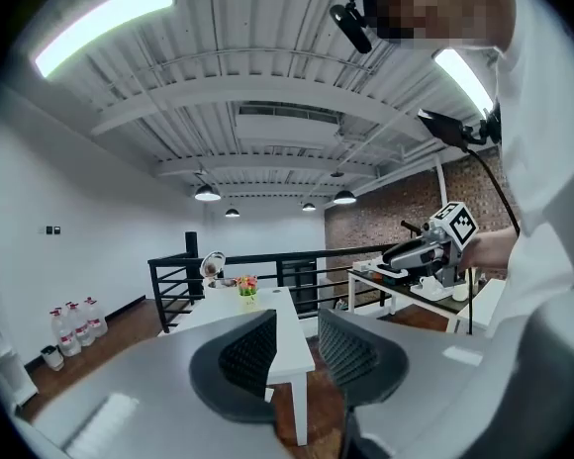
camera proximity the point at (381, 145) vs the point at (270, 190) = The point at (381, 145)
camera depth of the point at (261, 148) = 10.2 ft
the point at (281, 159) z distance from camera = 11.1 ft
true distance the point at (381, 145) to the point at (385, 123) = 3.1 ft
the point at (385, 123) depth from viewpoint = 5.4 ft
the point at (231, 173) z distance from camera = 14.1 ft
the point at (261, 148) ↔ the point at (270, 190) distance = 7.6 ft
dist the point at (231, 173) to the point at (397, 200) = 15.6 ft
